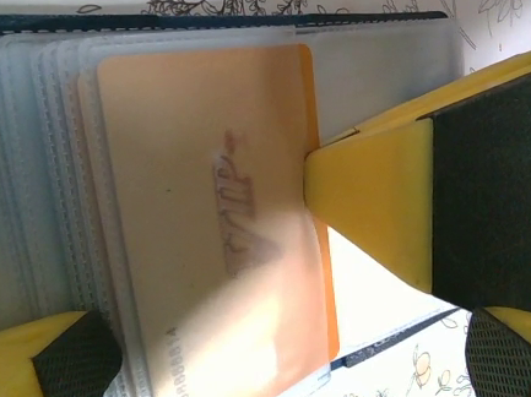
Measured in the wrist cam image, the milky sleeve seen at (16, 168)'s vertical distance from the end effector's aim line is 3.3 cm up.
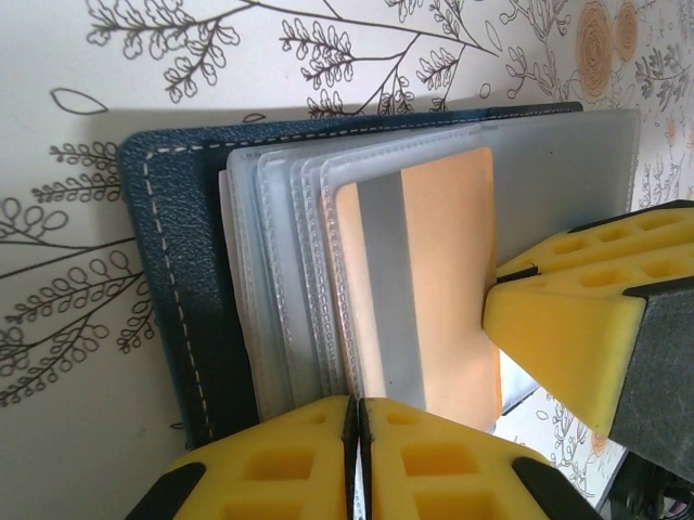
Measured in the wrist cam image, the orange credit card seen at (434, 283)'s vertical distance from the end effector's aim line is 2.3 cm up.
